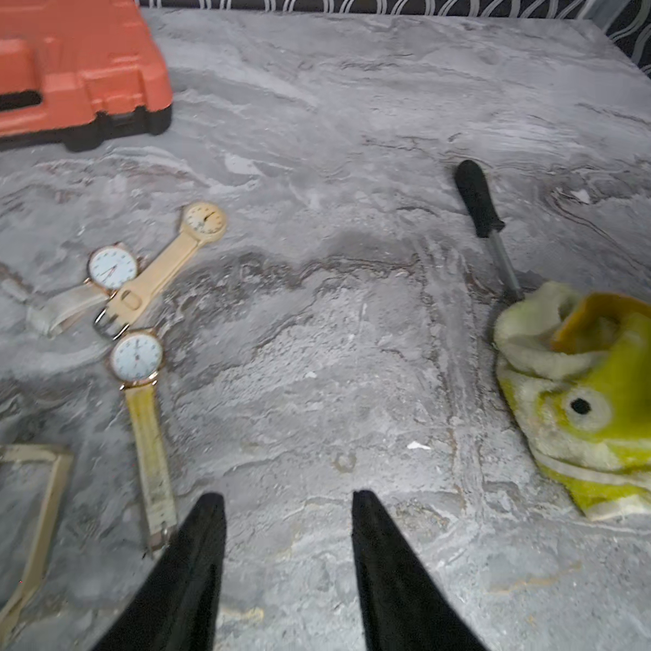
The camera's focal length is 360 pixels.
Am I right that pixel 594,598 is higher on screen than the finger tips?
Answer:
No.
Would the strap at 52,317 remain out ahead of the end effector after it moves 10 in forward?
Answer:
No.
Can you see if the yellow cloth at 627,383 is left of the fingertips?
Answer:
No.
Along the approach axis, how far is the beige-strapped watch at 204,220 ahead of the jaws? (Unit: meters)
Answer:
0.206
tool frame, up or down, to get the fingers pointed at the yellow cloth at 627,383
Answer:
down
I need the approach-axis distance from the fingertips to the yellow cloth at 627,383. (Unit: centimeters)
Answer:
10.5
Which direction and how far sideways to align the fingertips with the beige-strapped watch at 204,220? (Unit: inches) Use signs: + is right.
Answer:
-2.6
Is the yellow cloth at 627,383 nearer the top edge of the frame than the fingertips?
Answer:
Yes.
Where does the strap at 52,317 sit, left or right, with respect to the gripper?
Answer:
left
